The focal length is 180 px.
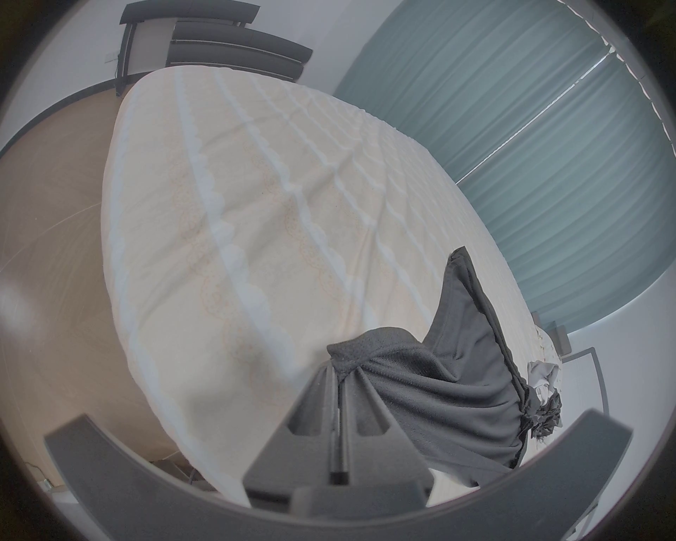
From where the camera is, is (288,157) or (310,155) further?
(310,155)

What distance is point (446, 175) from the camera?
92.7 centimetres

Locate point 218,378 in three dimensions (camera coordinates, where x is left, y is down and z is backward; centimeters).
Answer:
(6.4, 5.7, -7.8)

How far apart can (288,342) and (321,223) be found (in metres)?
0.11

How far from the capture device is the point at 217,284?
0.319 feet

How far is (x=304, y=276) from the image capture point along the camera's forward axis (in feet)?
0.44

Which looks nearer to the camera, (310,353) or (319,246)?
(310,353)

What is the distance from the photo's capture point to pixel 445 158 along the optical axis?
1204mm

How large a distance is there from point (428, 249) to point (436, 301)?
89 millimetres

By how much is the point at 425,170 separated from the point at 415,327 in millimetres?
600

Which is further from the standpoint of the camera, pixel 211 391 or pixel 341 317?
pixel 341 317

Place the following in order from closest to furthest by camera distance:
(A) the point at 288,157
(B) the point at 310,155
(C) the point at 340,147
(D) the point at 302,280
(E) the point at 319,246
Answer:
(D) the point at 302,280 → (E) the point at 319,246 → (A) the point at 288,157 → (B) the point at 310,155 → (C) the point at 340,147

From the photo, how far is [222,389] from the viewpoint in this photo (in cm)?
7.6

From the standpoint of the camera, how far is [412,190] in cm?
34.8

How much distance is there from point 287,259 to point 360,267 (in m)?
0.07

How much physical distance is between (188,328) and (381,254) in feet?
0.58

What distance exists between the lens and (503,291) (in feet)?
1.62

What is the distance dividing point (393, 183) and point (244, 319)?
12.46 inches

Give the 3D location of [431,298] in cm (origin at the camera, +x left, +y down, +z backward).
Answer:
(-11.6, 3.4, -20.9)

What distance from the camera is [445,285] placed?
0.24 metres

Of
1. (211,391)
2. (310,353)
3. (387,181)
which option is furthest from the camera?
(387,181)

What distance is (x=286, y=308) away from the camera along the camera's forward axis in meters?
0.12

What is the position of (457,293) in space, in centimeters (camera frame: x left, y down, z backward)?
(-18.1, 3.5, -24.4)
